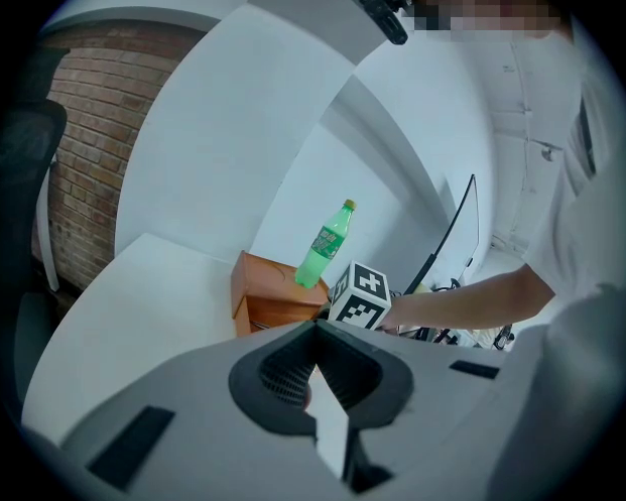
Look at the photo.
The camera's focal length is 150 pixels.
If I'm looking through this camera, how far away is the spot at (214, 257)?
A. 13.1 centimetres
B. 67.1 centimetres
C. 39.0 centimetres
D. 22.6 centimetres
C. 39.0 centimetres
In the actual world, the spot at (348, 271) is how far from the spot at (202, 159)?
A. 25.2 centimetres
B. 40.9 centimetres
B. 40.9 centimetres
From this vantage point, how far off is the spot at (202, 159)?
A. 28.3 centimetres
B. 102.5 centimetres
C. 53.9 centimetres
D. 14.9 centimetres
A. 28.3 centimetres
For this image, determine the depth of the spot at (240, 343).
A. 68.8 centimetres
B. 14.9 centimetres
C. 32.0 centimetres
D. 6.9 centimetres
D. 6.9 centimetres
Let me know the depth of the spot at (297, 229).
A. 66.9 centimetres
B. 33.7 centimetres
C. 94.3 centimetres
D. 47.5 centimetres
A. 66.9 centimetres
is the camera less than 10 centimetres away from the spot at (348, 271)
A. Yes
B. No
B. No
